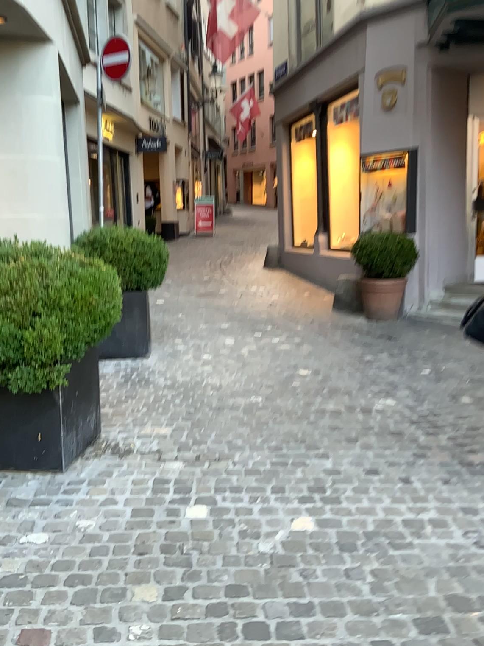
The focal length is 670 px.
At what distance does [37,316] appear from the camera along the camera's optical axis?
3129 millimetres

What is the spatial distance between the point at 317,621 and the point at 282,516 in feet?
2.41

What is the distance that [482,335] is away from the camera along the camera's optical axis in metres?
3.42

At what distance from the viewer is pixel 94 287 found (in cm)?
334

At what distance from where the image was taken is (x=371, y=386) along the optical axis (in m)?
4.97

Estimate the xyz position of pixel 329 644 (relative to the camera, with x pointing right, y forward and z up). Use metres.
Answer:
(0.26, 2.03, -0.97)

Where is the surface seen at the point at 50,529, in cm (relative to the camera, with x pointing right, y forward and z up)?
(-78, 273, -84)

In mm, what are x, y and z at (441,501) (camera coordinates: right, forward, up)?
(897, 3048, -801)

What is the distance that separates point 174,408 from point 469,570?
239cm

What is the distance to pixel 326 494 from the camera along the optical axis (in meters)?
3.11

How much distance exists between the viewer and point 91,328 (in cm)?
330

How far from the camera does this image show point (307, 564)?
8.17 feet

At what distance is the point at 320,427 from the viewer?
4.06 metres

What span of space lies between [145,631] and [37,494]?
119 centimetres

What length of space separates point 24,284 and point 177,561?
147 cm

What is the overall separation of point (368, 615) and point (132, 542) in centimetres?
96

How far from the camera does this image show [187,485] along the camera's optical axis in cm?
321
